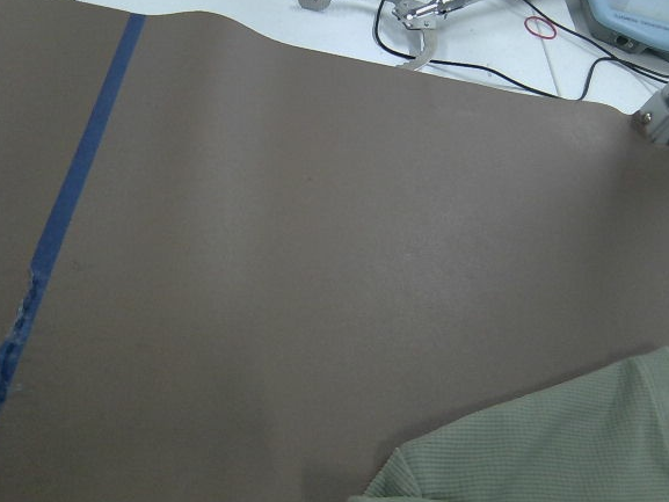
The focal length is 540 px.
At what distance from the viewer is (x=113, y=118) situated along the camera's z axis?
297 millimetres

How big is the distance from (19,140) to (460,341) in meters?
0.25

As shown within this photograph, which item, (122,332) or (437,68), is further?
(437,68)

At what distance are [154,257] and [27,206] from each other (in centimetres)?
6.6

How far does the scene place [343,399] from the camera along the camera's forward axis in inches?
9.52

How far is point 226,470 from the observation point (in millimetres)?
214

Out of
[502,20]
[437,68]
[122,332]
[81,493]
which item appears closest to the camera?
[81,493]

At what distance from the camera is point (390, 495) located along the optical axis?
0.22 meters

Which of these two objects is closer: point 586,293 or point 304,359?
point 304,359

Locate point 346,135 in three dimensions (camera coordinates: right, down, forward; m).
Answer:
(0.007, -0.072, 0.333)

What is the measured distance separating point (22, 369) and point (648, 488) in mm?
281

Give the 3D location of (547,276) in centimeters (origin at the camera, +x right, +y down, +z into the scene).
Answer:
(12.1, 1.4, 30.9)

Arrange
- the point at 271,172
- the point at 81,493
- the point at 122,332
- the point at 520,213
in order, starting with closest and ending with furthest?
the point at 81,493, the point at 122,332, the point at 271,172, the point at 520,213

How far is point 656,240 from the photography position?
347 mm

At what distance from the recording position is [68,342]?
0.743ft

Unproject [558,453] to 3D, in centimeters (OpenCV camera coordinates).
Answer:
(10.3, 9.3, 25.1)

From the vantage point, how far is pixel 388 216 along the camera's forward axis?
30.6cm

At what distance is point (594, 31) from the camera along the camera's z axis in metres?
0.68

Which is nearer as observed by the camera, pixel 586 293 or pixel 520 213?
pixel 586 293

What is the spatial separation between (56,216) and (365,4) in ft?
1.52

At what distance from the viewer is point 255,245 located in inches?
10.82

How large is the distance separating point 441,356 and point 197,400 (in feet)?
0.38

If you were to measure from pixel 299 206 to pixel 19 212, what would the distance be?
0.14 m
